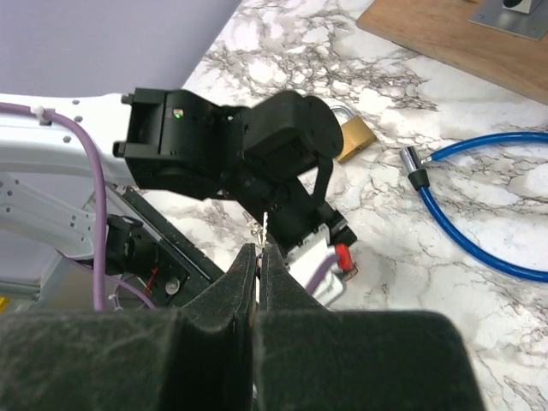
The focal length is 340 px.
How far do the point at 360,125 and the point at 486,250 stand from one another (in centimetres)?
24.3

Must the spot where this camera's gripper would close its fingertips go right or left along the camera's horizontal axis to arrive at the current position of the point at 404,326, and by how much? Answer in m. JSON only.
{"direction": "right", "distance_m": 0.019}

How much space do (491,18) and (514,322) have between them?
0.411 meters

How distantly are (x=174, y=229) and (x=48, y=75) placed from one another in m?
0.381

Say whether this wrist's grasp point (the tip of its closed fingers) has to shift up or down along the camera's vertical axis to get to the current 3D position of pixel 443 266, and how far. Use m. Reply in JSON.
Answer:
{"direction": "down", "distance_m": 0.053}

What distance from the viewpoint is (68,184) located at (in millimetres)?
755

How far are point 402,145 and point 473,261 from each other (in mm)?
185

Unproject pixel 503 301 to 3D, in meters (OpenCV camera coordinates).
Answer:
(0.251, 0.104, 0.367)

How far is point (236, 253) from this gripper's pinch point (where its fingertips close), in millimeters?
412

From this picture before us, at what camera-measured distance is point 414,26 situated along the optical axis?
528 millimetres

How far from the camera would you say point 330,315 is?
34 millimetres

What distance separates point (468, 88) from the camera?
0.467m

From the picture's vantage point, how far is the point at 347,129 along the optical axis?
514mm

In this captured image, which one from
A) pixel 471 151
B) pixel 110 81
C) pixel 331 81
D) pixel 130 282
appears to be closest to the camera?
pixel 471 151

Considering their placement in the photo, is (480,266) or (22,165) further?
(480,266)

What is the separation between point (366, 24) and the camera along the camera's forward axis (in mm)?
579

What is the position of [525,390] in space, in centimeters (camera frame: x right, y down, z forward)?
(25.0, 18.4, 33.5)

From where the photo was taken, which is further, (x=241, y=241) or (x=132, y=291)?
(x=132, y=291)

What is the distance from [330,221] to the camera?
33.0 centimetres

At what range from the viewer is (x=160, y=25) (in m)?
0.739

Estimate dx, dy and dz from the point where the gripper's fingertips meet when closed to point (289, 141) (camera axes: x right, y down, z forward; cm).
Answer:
(1.7, -7.0, 11.2)

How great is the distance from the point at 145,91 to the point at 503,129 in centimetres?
42.8

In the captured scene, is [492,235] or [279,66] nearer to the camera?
[492,235]

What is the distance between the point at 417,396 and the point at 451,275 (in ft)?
1.392

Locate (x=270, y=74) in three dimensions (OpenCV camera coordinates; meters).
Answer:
(-0.012, -0.263, 0.662)

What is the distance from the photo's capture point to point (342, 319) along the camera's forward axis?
3.3 cm

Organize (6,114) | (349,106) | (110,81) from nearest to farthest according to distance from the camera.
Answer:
(6,114), (349,106), (110,81)
